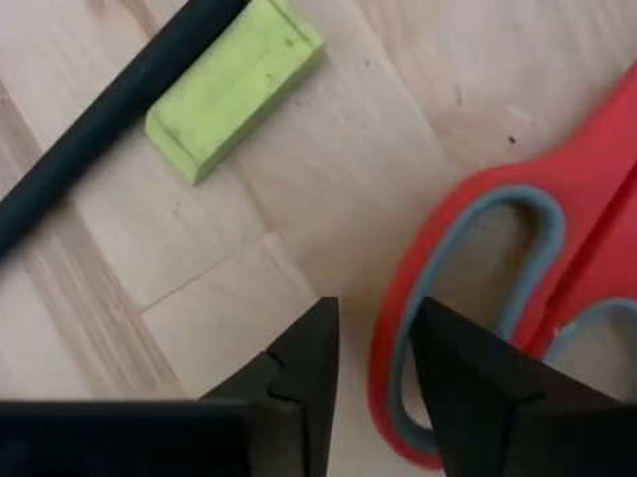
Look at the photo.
The depth of the yellow-green eraser @ [231, 85] is 10.7 cm.
From where the picture was taken, the red-handled scissors @ [569, 225] is about 9.3 cm away.
Point [611, 97] has a depth from the camera of 9.3 cm.
Of point [319, 349] and point [155, 297], the camera is farther from point [155, 297].
The actual distance between the red-handled scissors @ [569, 225] and the black pen @ [67, 164] is close to 12.7 cm.
From where the picture was taken, the black pen @ [67, 164] is about 11.8 cm away.
